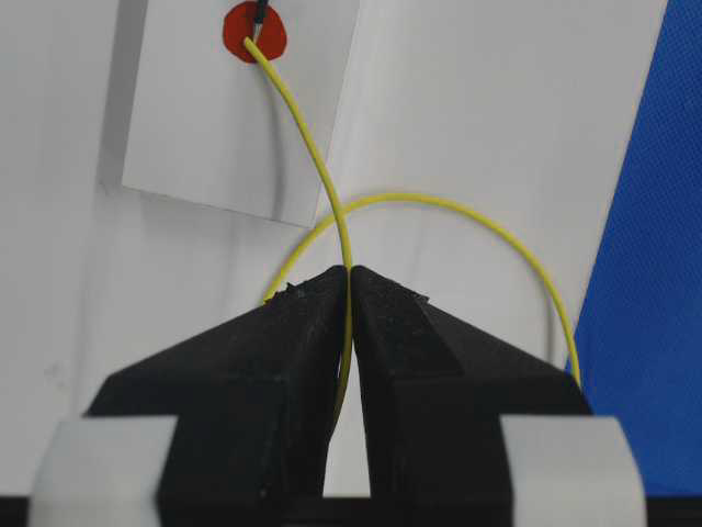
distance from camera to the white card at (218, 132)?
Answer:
19.0 centimetres.
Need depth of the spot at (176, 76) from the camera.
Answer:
18.7 centimetres.
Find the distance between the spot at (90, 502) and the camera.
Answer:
6.2 centimetres.
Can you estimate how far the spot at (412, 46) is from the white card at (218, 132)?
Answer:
6.3 centimetres.
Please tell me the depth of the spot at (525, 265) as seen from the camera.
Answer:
22.1 centimetres.
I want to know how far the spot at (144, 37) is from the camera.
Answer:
18.5 centimetres.
